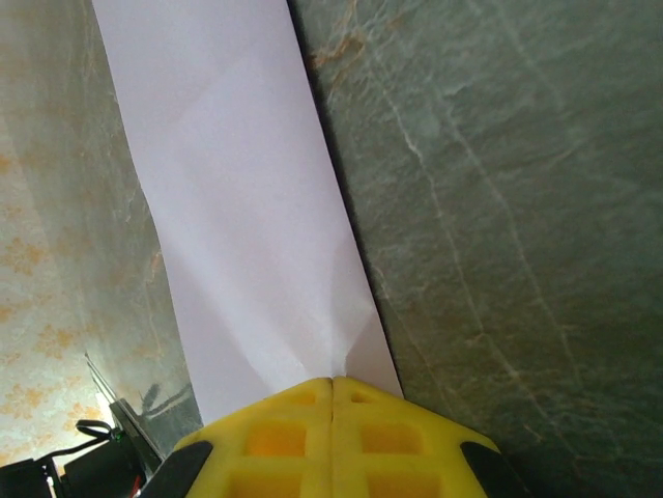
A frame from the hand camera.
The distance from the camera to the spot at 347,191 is 7.2 cm.
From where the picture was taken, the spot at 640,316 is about 4.3 cm away.
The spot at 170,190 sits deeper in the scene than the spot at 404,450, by 6.7 cm.
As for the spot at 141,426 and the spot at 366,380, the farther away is the spot at 141,426.
